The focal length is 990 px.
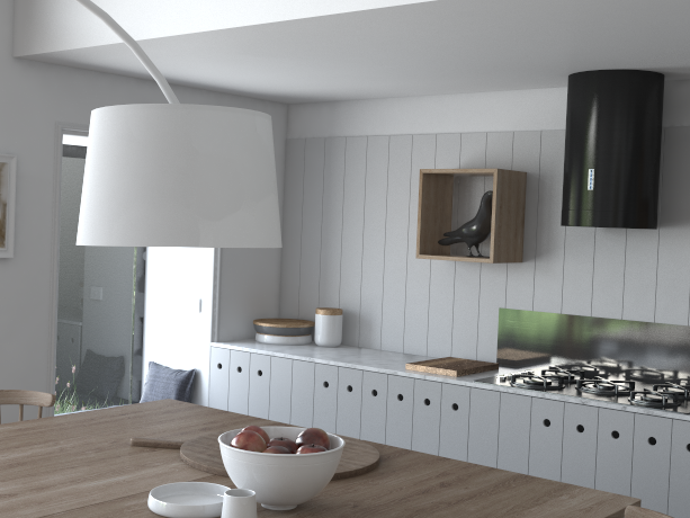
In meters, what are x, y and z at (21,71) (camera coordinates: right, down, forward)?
(-1.49, -0.86, 4.52)

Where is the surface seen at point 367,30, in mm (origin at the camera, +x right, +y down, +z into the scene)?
(78, -825, 3603)

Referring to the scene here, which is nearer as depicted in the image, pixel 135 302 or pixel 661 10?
pixel 661 10

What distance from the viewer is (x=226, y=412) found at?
3604mm

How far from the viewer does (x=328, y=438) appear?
2.52 meters

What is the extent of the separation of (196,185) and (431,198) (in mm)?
3211

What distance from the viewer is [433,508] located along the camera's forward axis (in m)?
2.51

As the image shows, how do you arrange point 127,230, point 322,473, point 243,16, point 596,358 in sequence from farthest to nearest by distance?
1. point 596,358
2. point 243,16
3. point 322,473
4. point 127,230

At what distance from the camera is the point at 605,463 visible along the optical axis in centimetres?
416

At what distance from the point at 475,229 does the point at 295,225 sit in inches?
53.9

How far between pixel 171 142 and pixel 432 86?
3176 mm

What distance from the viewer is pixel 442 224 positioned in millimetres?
5202

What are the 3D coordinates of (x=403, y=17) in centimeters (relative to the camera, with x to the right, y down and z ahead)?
(19, -81, 335)

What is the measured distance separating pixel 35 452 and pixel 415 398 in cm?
222

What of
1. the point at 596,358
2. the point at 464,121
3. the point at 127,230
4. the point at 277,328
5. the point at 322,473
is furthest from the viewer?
the point at 277,328

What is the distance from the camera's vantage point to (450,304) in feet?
17.3

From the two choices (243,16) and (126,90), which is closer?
(243,16)

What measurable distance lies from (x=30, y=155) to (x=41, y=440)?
1933 millimetres

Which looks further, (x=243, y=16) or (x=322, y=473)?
(x=243, y=16)

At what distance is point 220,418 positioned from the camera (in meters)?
3.50

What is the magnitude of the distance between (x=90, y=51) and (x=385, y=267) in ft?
6.81

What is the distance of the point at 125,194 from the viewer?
1988 millimetres

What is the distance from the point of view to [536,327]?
16.3 feet
